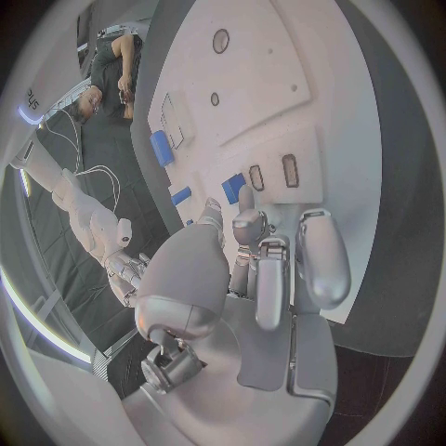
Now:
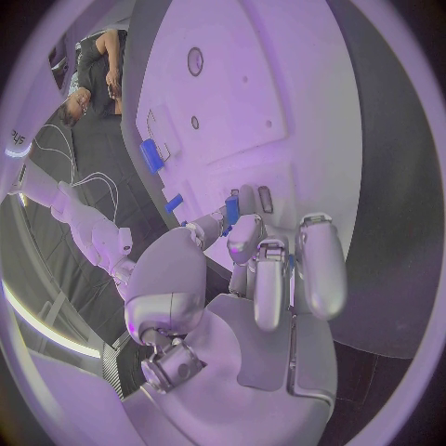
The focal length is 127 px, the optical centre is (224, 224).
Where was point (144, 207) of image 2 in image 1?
[147, 215]
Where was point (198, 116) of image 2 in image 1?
[219, 92]
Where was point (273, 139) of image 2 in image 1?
[298, 103]
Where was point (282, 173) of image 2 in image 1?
[307, 137]
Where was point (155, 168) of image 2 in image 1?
[163, 162]
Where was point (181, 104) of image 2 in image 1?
[201, 84]
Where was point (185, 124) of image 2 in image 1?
[204, 103]
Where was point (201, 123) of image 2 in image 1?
[221, 98]
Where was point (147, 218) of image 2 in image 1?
[149, 226]
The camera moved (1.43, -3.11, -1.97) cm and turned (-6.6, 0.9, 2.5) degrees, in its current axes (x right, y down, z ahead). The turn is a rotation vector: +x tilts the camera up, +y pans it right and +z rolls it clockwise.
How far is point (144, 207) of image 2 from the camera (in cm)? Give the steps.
Match in image 1: (147, 215)
Lens distortion: too large to triangulate
Estimated depth ≈ 100.4 cm
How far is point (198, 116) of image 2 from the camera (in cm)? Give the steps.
Match in image 1: (219, 92)
Lens distortion: too large to triangulate
Estimated depth ≈ 11.1 cm
